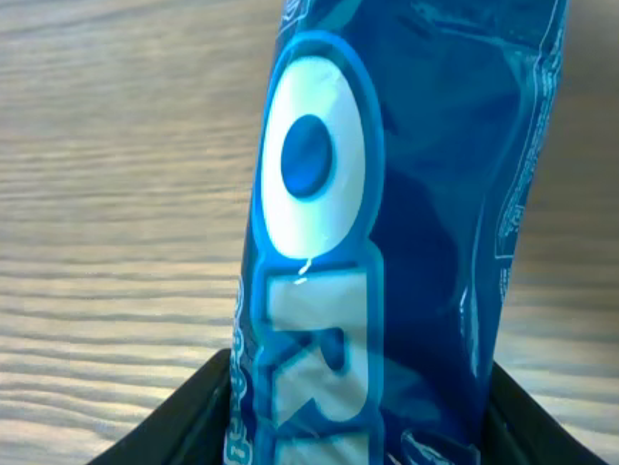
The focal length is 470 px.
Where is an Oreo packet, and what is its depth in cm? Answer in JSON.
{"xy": [415, 76], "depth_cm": 6.2}
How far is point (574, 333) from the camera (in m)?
0.174
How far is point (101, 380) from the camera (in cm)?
20.0
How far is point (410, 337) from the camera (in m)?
0.063
